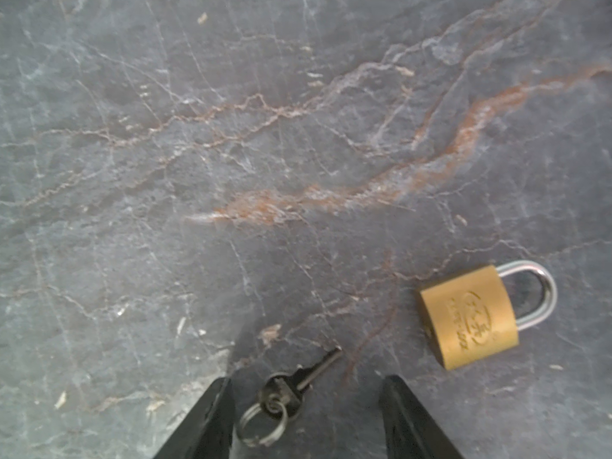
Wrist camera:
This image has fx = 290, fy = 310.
the small key at pixel (286, 388) from gripper fingertips: 8mm
gripper tip distance to the brass padlock at pixel (472, 324): 57mm
